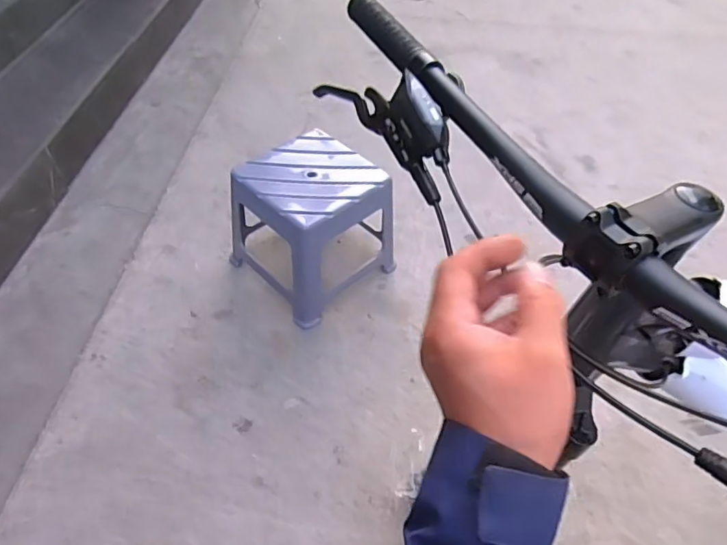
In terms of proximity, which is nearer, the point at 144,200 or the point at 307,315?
the point at 307,315

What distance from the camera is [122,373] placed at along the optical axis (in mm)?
1020

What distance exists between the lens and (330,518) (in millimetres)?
871

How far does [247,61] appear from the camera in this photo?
1788 millimetres

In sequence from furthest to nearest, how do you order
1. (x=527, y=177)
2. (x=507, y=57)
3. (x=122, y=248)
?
(x=507, y=57), (x=122, y=248), (x=527, y=177)

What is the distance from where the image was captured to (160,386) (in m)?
1.00

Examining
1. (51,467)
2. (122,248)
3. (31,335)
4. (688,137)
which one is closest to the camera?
(51,467)

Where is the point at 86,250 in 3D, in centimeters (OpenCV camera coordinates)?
(-65.9, -5.1, 122.2)

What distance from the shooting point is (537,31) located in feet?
6.70

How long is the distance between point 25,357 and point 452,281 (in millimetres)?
1055

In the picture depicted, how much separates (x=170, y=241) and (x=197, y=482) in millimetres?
601

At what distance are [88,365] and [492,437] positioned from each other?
0.98 meters

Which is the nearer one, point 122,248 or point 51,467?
point 51,467

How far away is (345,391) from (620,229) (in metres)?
0.76

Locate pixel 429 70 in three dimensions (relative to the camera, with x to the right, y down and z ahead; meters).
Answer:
(0.055, -0.171, 0.448)

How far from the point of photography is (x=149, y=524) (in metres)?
0.85

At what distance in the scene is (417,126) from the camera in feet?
1.42

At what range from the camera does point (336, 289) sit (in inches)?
46.63

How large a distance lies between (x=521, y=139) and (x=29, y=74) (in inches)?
56.98

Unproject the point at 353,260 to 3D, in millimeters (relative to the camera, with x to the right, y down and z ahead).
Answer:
(-27, -30, 1289)

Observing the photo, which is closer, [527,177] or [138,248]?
[527,177]

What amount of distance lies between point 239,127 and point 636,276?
140.3cm

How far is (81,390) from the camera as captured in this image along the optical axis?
994 millimetres
